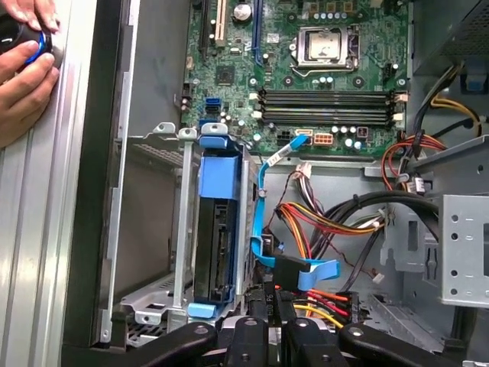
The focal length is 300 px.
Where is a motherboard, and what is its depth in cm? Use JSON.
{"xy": [279, 69], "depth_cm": 33.9}
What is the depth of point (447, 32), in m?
0.259
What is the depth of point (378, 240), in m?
0.317
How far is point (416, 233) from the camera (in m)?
0.265
